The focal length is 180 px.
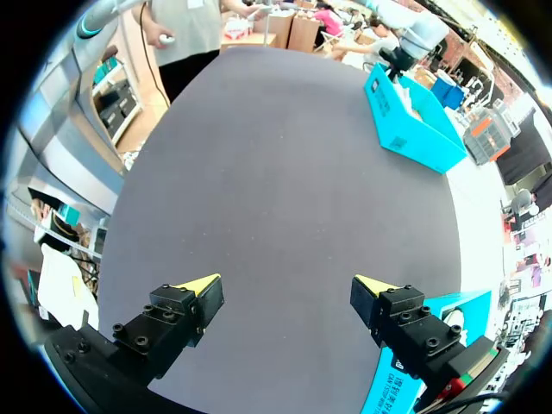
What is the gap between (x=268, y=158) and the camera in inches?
14.76

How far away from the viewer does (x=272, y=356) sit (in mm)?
244

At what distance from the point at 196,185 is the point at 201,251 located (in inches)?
5.31

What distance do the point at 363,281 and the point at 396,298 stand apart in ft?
0.104

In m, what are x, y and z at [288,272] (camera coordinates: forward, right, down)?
(0.302, 0.001, 0.103)

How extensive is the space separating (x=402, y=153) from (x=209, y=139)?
52.8 centimetres

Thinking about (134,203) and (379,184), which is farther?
(379,184)

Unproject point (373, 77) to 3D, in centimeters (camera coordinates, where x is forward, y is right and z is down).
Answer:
(47.8, 31.6, -49.8)

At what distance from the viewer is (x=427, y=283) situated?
1.070 feet

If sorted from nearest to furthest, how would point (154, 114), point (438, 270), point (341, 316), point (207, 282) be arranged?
point (207, 282) < point (341, 316) < point (438, 270) < point (154, 114)

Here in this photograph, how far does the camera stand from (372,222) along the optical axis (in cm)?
35.7

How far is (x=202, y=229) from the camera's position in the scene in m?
0.305

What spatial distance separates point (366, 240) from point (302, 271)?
0.146m

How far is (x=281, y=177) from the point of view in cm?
36.3

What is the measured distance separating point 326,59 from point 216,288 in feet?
3.230

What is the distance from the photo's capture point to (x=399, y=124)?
0.356 m

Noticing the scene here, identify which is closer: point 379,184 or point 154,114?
point 379,184

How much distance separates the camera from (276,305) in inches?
10.99

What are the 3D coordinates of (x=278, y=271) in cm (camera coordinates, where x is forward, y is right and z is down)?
(30.0, -1.7, 10.1)

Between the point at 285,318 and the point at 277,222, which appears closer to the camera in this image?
the point at 285,318

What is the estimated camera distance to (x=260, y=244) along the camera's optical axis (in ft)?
1.024

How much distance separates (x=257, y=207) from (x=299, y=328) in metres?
0.233

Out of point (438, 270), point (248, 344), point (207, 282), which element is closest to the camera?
point (207, 282)
